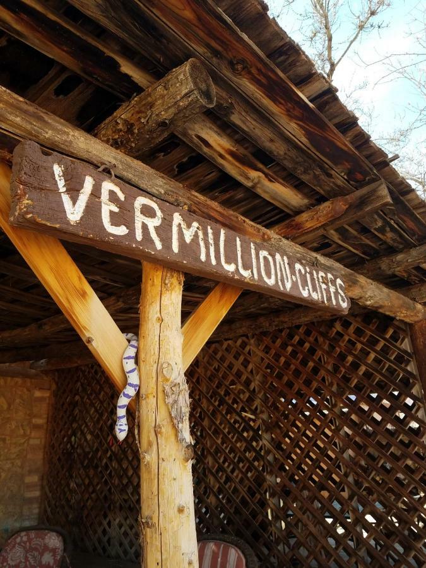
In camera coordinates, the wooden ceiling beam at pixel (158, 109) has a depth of 168 centimeters.
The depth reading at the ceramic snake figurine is 169 centimeters.
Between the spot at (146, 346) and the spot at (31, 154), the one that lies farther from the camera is the spot at (146, 346).
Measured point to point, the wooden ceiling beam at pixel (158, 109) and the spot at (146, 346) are 75 centimeters apart.
